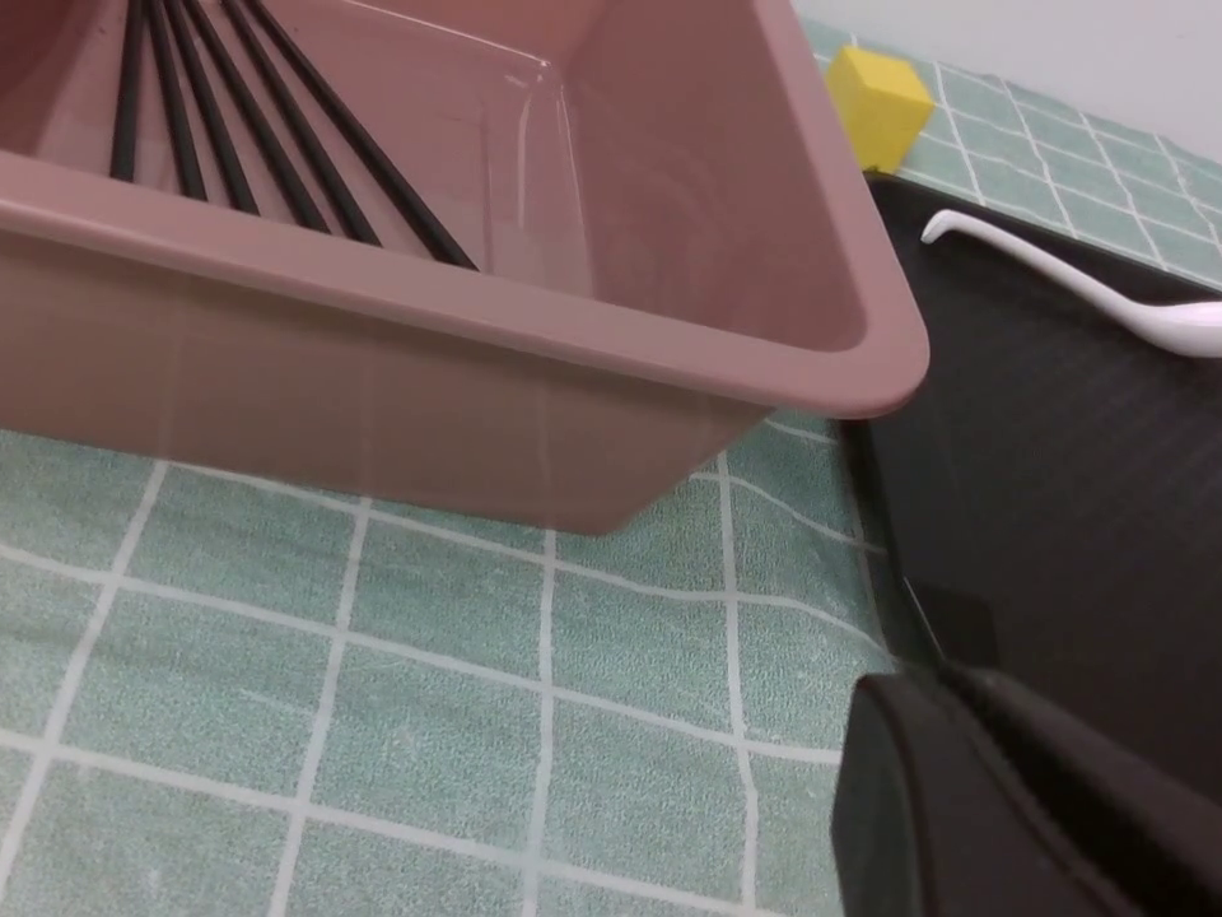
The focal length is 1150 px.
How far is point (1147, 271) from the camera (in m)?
0.488
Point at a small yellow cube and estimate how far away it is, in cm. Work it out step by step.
Position in the image: (878, 103)
Edge pixels: (861, 48), (906, 155)
Size in pixels = sqrt((906 - 861)**2 + (155 - 48)**2) = 116 px
Real size ~ 4.8 cm
Depth = focal length * real size / size in pixels = 1150 * 4.8 / 116 = 47.6 cm
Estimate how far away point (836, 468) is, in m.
0.345
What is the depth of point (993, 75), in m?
0.628
